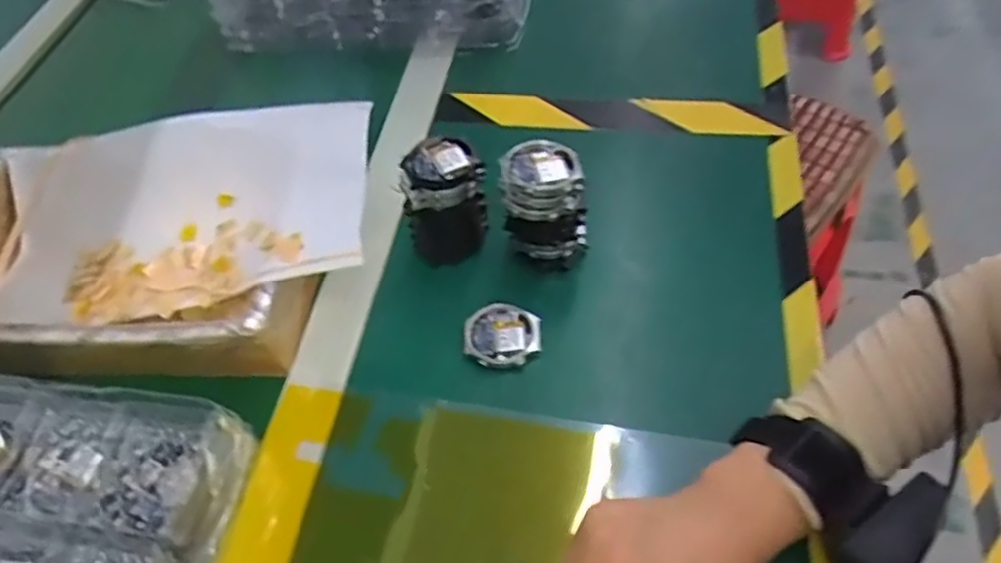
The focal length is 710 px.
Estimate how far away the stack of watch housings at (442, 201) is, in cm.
49.9
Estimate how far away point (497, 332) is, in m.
0.47
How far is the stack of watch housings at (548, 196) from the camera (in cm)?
48.5
